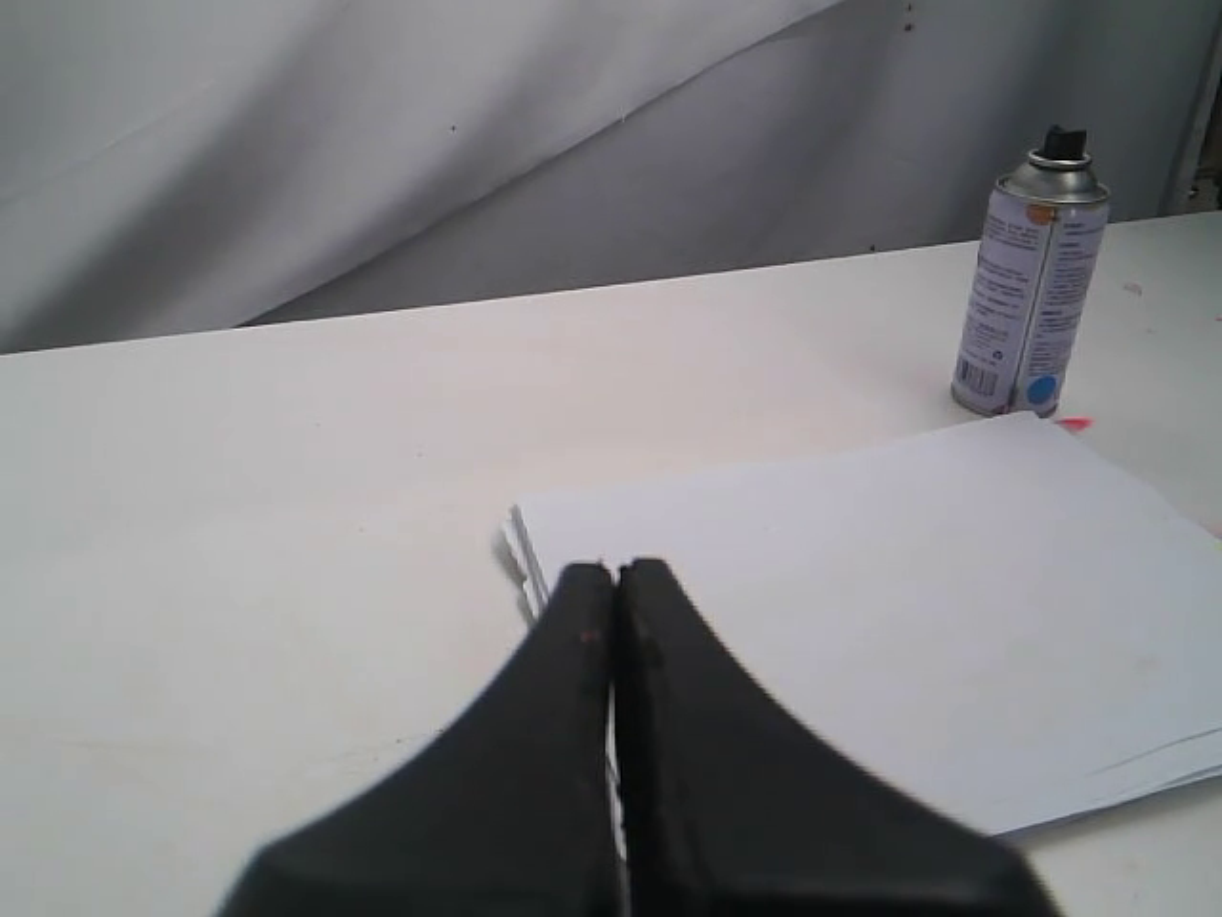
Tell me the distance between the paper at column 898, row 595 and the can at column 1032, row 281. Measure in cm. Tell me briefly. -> It's about 22 cm.
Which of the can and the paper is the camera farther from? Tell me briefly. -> The can lies farther out.
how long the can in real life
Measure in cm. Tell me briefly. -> Roughly 16 cm.
